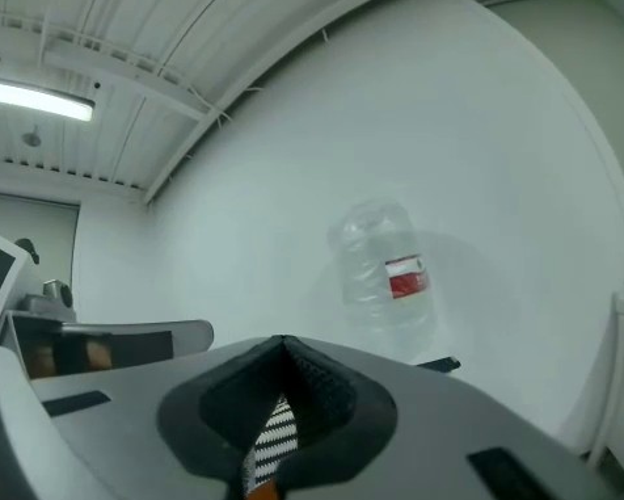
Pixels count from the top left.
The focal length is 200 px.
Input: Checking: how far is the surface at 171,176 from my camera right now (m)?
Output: 2.021 meters
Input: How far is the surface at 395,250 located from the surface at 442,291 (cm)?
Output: 31.7 centimeters
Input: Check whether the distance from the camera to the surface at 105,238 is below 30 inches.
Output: no
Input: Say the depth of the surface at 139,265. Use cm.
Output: 207.4 centimeters
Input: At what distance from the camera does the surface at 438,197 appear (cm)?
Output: 66.3 centimeters
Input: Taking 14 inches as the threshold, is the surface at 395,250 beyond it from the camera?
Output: yes
